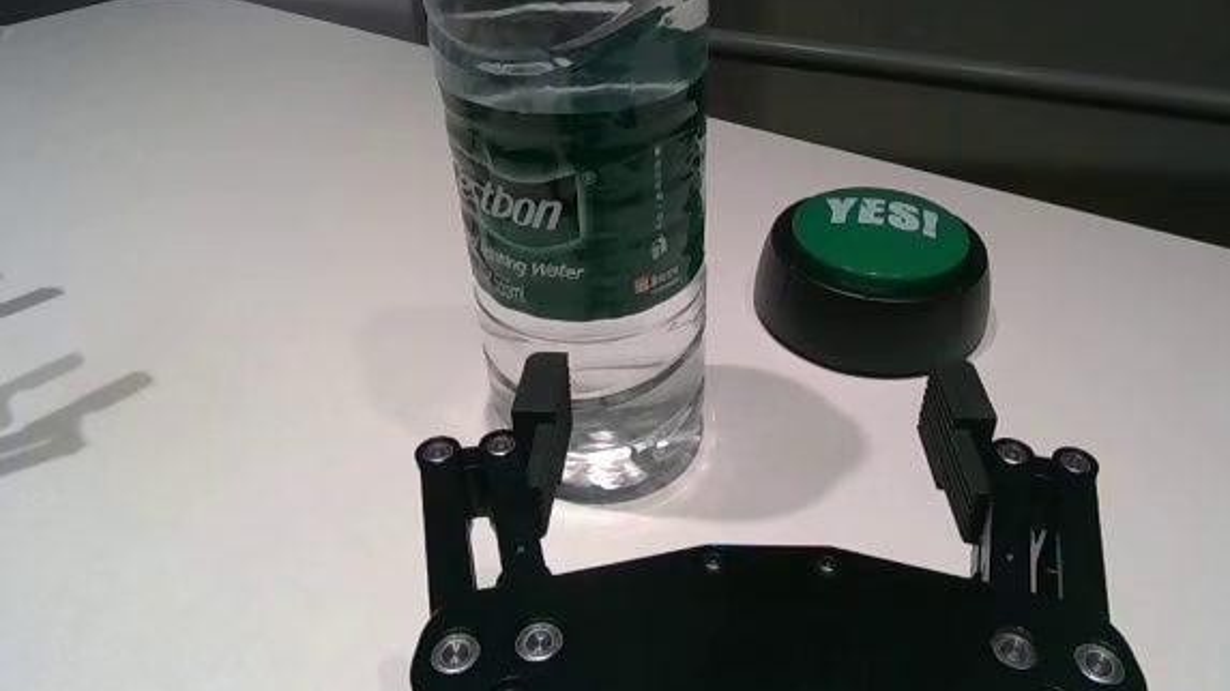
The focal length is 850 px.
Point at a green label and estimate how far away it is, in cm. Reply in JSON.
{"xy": [584, 211], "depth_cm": 19.5}
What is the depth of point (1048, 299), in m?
0.351
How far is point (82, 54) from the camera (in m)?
0.622
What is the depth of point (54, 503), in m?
0.253
